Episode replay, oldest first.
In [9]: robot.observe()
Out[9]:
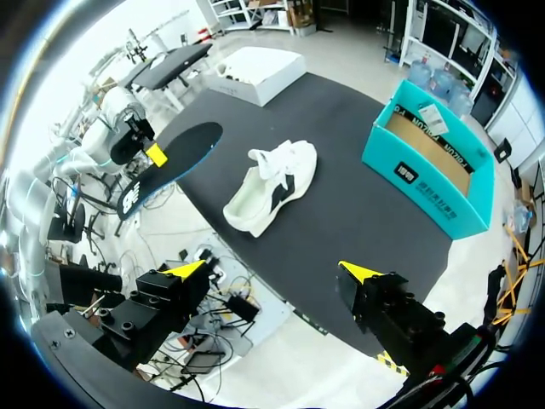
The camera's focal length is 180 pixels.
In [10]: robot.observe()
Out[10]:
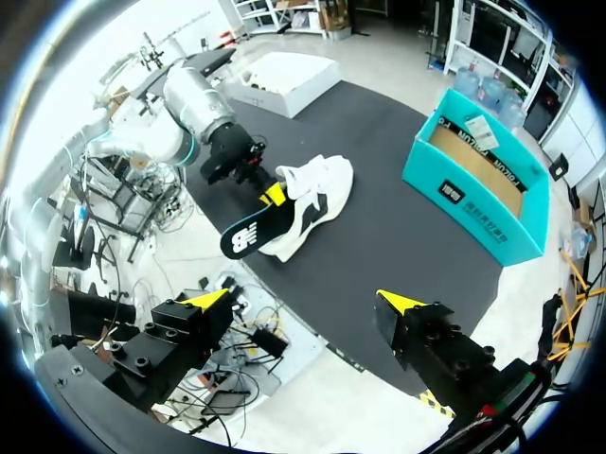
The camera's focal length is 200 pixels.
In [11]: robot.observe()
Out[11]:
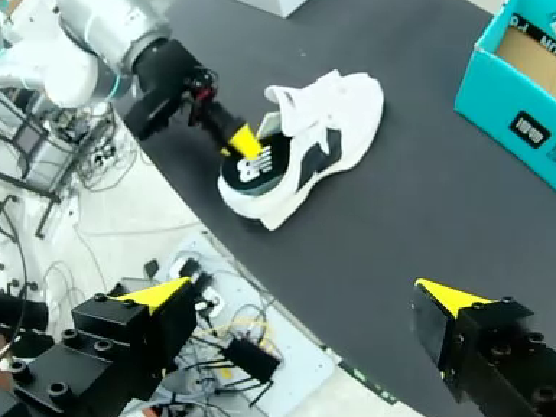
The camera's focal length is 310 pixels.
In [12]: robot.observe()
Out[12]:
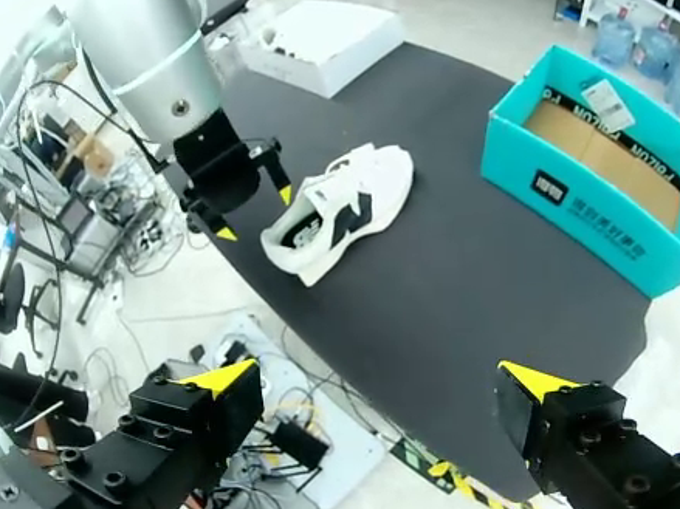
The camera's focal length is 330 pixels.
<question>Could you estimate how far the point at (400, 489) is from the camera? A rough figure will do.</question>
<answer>39 in</answer>
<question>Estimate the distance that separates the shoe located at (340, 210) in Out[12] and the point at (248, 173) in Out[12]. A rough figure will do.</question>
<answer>7 in</answer>
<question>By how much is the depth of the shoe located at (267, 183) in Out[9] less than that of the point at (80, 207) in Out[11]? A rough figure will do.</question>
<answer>51 in</answer>
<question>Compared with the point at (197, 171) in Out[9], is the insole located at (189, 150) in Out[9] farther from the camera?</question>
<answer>no</answer>
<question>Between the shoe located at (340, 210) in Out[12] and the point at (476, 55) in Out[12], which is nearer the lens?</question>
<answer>the shoe located at (340, 210) in Out[12]</answer>
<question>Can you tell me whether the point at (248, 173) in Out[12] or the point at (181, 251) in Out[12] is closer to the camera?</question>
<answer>the point at (248, 173) in Out[12]</answer>
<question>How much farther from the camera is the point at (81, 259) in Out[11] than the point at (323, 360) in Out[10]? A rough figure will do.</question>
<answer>23 in</answer>
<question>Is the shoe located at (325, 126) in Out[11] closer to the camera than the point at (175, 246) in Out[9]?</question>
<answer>yes</answer>
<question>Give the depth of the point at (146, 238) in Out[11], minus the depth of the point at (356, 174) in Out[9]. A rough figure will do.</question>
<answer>40 in</answer>
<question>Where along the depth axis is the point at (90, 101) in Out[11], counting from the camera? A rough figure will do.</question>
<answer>15 in</answer>
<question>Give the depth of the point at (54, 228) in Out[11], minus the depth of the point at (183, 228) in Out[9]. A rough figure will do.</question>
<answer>13 in</answer>
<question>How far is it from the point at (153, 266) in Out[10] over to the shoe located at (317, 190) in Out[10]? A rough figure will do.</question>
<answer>73 in</answer>
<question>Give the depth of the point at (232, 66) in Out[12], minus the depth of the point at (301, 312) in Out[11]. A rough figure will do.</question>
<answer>78 in</answer>
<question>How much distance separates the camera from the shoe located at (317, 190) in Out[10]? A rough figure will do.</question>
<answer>16 in</answer>
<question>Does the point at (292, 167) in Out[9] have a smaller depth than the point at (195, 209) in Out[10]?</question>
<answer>yes</answer>
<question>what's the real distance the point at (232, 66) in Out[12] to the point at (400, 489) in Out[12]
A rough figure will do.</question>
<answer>122 in</answer>
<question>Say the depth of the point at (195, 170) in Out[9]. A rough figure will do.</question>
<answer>23 in</answer>
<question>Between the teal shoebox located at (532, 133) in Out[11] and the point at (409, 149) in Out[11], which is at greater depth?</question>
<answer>the point at (409, 149) in Out[11]</answer>
